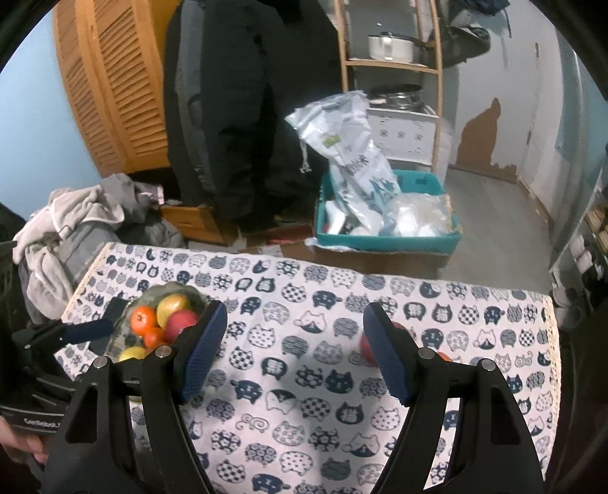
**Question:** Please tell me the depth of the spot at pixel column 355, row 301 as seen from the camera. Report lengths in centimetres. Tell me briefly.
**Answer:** Somewhere near 37.0 cm.

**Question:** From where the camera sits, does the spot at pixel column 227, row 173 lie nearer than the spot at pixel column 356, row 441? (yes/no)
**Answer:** No

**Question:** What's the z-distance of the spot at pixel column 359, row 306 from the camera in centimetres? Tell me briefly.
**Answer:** About 36.5 cm.

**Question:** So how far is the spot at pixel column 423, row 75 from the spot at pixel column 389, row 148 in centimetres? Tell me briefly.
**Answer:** Roughly 41.8 cm.

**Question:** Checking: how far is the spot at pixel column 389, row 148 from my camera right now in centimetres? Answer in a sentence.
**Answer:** It's roughly 63.1 cm from the lens.

